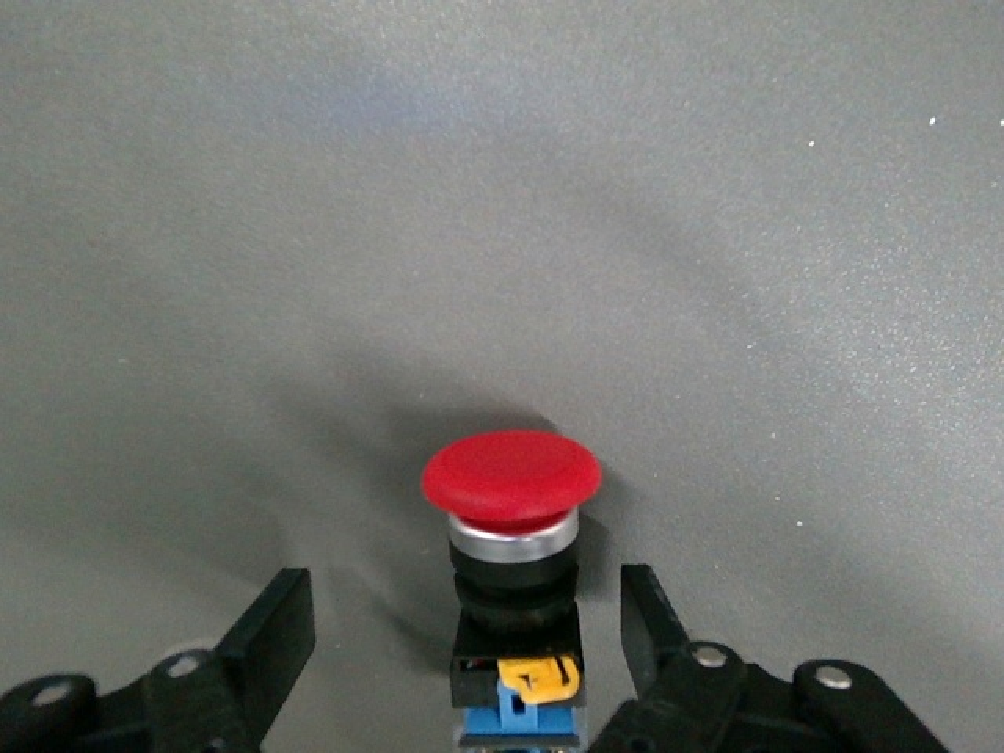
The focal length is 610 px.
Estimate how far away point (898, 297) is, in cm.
14.1
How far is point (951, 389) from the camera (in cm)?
14.6
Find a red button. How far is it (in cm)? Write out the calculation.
Location: (510, 482)
Opposite edges: (422, 481), (600, 481)
Apparent size = 600 - 422 = 178 px
Physical size ≈ 3.8 cm
Depth = focal length * physical size / apparent size = 610 * 3.8 / 178 = 13.0 cm
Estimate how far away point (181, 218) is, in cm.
14.3
